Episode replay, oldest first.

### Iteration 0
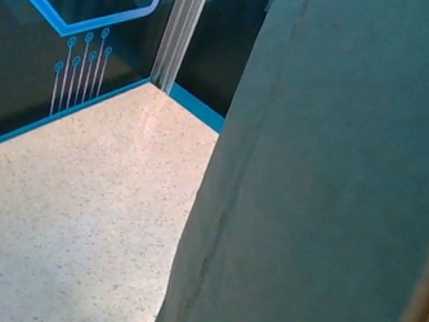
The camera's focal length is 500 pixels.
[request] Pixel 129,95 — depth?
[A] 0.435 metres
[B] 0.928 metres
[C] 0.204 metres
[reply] B
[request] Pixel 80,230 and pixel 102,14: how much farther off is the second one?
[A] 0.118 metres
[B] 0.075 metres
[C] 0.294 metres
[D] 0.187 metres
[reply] A
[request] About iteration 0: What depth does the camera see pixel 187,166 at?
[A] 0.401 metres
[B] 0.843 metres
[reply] B

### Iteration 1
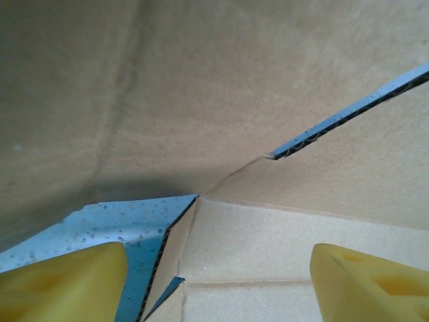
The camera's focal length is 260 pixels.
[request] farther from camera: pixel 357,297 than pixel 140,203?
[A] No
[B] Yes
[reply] A
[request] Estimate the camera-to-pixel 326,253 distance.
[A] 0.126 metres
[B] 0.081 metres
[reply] B
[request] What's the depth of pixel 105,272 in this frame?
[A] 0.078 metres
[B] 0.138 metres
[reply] A
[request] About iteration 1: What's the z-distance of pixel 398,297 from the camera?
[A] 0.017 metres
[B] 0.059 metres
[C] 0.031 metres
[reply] B

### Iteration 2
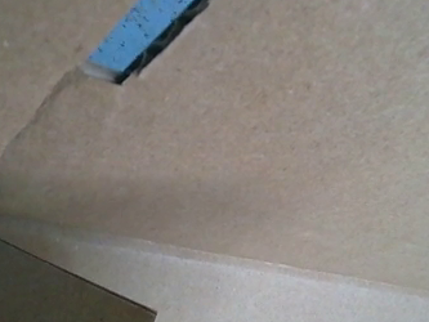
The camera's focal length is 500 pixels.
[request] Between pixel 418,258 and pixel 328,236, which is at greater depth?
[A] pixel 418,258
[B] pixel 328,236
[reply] A

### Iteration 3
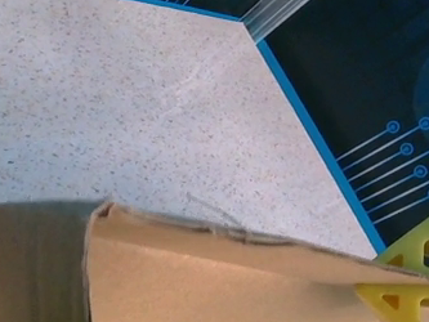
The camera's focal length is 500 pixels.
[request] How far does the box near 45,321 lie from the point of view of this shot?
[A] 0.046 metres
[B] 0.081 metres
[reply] B
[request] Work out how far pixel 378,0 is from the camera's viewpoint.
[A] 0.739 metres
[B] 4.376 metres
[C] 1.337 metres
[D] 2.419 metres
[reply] A

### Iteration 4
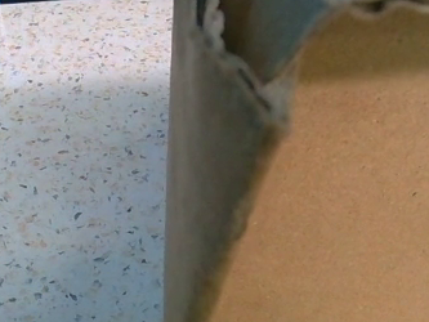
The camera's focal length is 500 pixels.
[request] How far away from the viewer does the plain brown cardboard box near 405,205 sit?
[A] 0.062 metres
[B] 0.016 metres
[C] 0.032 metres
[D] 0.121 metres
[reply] D
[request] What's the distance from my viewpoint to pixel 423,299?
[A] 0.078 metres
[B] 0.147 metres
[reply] B
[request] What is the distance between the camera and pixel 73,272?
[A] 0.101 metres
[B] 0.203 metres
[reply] B

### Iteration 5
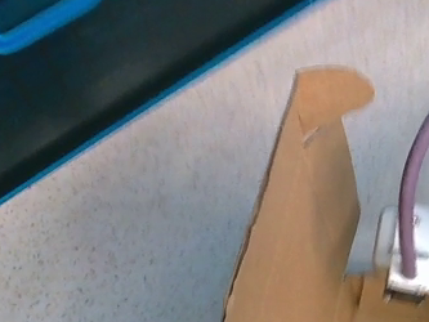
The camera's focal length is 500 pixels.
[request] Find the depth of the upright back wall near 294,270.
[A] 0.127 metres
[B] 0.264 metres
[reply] B
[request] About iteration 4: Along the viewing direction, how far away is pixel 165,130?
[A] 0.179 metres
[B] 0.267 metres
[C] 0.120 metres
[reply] B
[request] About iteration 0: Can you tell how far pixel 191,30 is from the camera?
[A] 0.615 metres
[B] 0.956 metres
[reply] B
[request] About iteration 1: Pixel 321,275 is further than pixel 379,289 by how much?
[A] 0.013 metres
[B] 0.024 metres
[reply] B
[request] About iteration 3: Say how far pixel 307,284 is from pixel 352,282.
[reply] 0.016 metres
